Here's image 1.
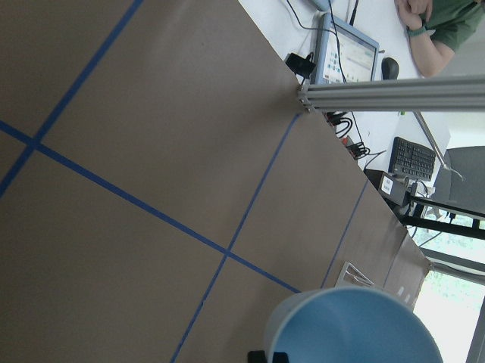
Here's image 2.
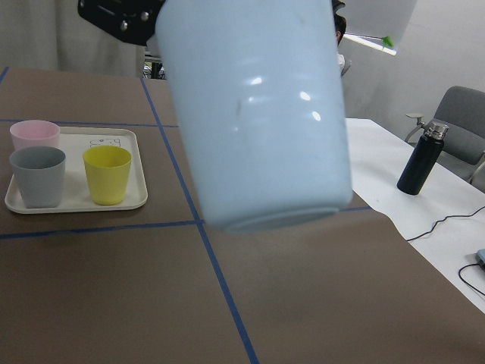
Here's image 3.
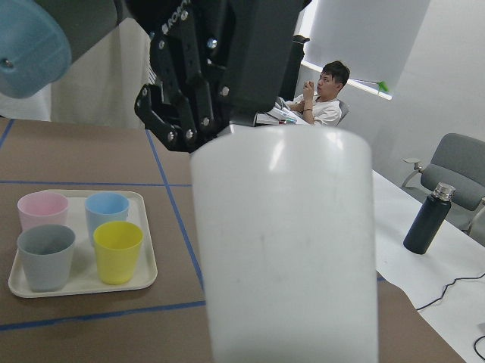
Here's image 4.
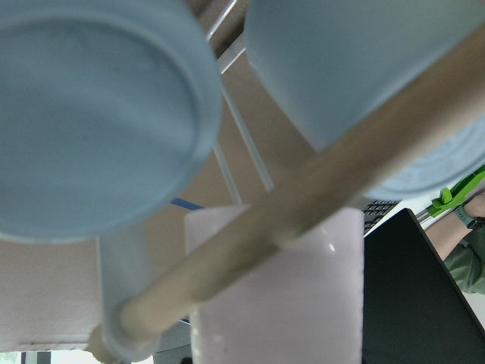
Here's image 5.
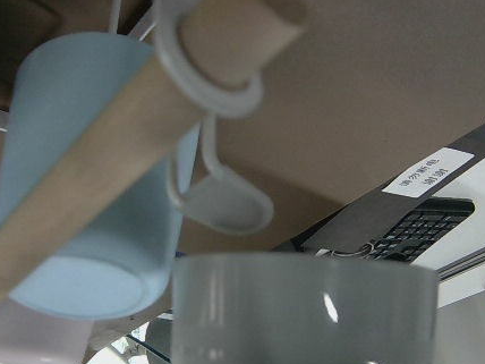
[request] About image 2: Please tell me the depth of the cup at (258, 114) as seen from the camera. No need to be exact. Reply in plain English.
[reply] It's about 0.14 m away.
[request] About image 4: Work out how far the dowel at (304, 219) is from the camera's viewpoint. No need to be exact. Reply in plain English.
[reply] Approximately 0.08 m.
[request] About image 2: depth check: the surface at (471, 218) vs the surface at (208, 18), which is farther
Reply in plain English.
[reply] The more distant is the surface at (471, 218).
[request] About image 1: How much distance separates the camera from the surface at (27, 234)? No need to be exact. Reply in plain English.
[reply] It's about 0.45 m away.
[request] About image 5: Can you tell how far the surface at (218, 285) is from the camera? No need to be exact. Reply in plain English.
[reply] That's 0.11 m.
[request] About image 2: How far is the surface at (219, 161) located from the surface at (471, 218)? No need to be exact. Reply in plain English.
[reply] I get 1.14 m.
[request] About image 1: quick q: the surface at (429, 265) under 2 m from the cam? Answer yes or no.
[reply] yes
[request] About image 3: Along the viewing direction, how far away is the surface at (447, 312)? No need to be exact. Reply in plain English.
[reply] It's about 0.87 m away.
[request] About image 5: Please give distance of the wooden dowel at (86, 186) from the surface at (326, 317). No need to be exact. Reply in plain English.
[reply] Looks like 0.05 m.
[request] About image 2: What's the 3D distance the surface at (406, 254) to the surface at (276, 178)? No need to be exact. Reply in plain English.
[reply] I get 0.61 m.
